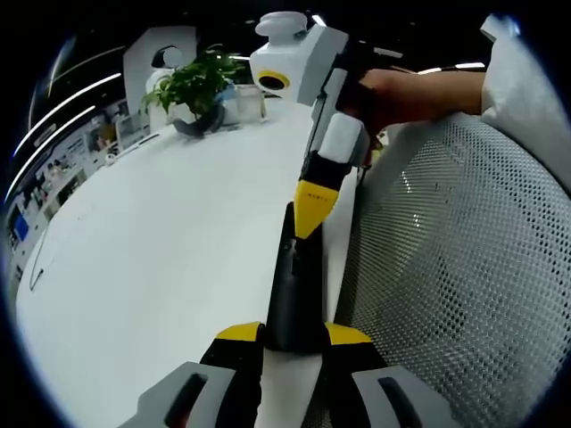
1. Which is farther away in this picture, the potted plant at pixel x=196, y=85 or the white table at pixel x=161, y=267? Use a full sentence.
In terms of distance to the camera, between the potted plant at pixel x=196, y=85 and the white table at pixel x=161, y=267 the larger belongs to the potted plant.
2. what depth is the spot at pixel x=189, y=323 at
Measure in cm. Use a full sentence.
The estimated depth of the spot at pixel x=189, y=323 from the camera is 12.3cm.
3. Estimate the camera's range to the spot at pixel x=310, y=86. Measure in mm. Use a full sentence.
The spot at pixel x=310, y=86 lies at roughly 131mm from the camera.
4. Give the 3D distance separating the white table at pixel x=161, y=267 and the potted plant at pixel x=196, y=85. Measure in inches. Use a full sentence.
As the crow flies, the white table at pixel x=161, y=267 to the potted plant at pixel x=196, y=85 is 23.3in.
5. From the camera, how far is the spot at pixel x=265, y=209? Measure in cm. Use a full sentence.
From the viewpoint of this photo, the spot at pixel x=265, y=209 is 22.3cm away.
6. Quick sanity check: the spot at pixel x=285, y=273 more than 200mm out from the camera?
no
